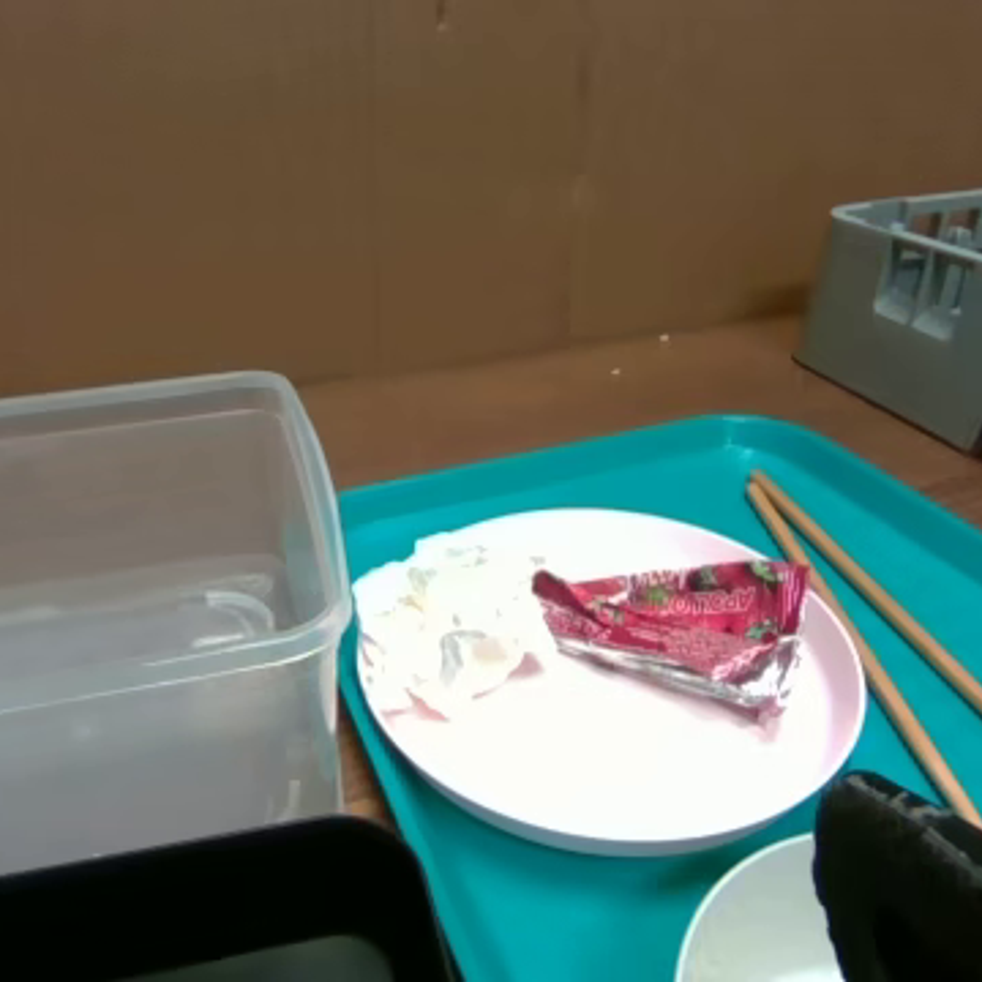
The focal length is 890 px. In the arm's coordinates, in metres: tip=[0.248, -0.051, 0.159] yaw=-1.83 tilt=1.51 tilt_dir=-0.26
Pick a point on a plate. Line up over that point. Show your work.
Plate: pixel (598, 762)
Going straight down, the gripper lands: below the picture
Offset right in the picture: about 0.065 m
Offset up in the picture: about 0.156 m
Picture right, in the arm's axes = (cos(yaw), sin(yaw)) = (cos(-1.83), sin(-1.83)) = (-0.256, -0.967)
Picture up, in the arm's axes = (-sin(yaw), cos(yaw)) = (0.967, -0.256)
Move = offset right * picture right + offset up * picture up = 0.065 * (-0.256, -0.967) + 0.156 * (0.967, -0.256) = (0.134, -0.103) m
Goal = tip + move = (0.248, -0.051) + (0.134, -0.103) = (0.382, -0.154) m
Length of the move = sqrt(0.134^2 + (-0.103)^2) = 0.169 m
Lined up before the move (within 0.02 m)? 0.169 >= 0.02, so no
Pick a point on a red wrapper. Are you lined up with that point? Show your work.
Red wrapper: pixel (696, 628)
Going straight down, the gripper lands: below the picture
Offset right in the picture: about 0.106 m
Offset up in the picture: about 0.194 m
Picture right, in the arm's axes = (cos(yaw), sin(yaw)) = (cos(-1.83), sin(-1.83)) = (-0.256, -0.967)
Picture up, in the arm's axes = (-sin(yaw), cos(yaw)) = (0.967, -0.256)
Move = offset right * picture right + offset up * picture up = 0.106 * (-0.256, -0.967) + 0.194 * (0.967, -0.256) = (0.160, -0.152) m
Goal = tip + move = (0.248, -0.051) + (0.160, -0.152) = (0.408, -0.203) m
Length of the move = sqrt(0.160^2 + (-0.152)^2) = 0.221 m
Lined up (within 0.02 m)? 0.221 >= 0.02, so no
